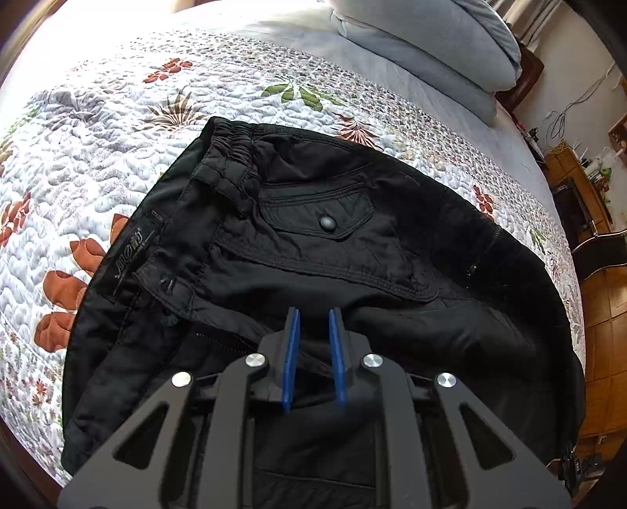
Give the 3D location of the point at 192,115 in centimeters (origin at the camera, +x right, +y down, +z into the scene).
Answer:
(-14.4, -16.7, 22.0)

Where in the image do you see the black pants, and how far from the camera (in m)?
(314, 243), 0.180 m

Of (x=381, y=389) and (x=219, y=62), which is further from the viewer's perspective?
(x=219, y=62)

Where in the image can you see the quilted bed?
(98, 157)

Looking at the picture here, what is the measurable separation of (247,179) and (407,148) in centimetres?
29.0

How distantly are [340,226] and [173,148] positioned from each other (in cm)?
18.1

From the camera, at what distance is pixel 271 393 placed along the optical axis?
2.58 inches

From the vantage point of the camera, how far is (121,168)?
16.0cm

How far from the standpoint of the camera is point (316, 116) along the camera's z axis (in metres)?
0.289

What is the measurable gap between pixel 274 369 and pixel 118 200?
0.627ft

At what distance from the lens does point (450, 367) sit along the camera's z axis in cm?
15.5

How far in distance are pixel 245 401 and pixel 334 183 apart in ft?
0.634

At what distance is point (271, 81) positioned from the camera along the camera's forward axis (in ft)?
0.955

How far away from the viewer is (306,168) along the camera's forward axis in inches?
8.12

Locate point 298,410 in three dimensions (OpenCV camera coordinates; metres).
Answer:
(-0.010, 0.094, 0.126)

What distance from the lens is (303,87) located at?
309 mm

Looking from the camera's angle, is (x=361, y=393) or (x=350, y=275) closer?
(x=361, y=393)

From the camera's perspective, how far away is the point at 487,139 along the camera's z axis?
538 mm

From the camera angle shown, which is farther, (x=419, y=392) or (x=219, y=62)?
(x=219, y=62)
